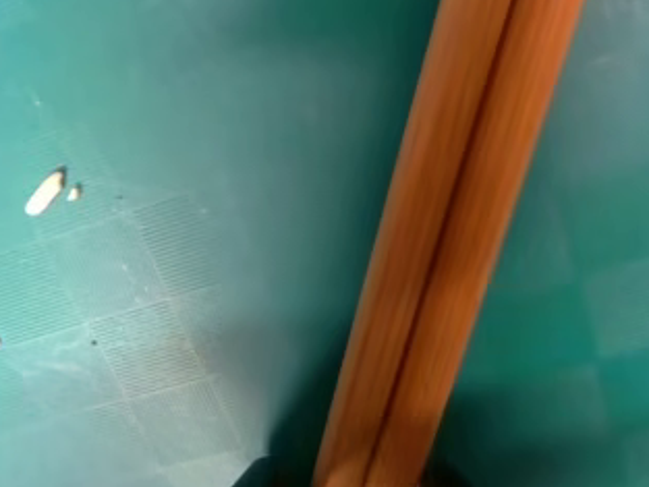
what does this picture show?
A wood-look bar slanting over a green patterned surface, with a couple of small pale pieces lying off to the left.
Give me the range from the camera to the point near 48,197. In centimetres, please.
around 8.5cm
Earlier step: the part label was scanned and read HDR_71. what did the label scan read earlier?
The label read HDR_71.
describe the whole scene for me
A long orange-brown wooden piece with a dark groove along it runs diagonally across a green surface with a pattern of squares. On the left there's a pale elongated object with a smaller pale bit beside it. Some dark shapes show at the bottom edge.
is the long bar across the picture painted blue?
No, it's orange-brown.
